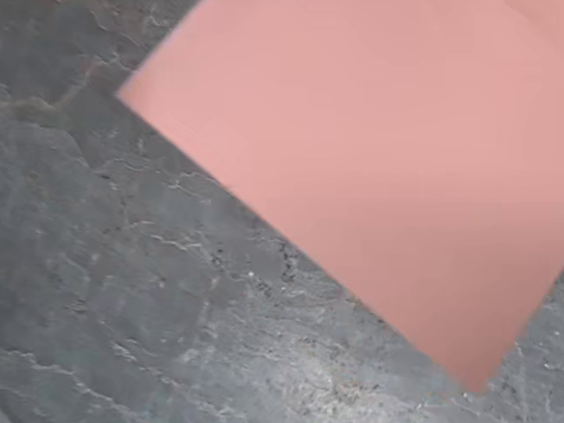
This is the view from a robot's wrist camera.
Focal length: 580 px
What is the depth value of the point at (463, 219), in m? Around 0.098m.
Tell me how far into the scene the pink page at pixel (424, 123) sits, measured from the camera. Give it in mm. Around 100mm.
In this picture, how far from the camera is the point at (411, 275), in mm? Approximately 100mm.
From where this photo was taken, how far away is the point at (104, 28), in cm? 37.1cm or so.
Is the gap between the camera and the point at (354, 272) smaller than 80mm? Nope
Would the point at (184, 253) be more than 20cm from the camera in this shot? Yep
